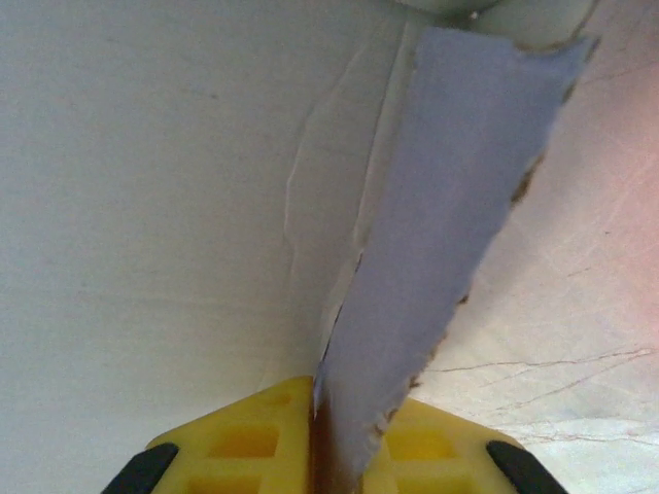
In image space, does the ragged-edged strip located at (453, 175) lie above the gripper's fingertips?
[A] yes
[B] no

A

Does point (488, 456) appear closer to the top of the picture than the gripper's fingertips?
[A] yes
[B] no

B

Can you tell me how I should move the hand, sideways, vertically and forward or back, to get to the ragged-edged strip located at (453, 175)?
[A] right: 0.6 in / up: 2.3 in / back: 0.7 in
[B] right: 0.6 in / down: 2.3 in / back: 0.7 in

A

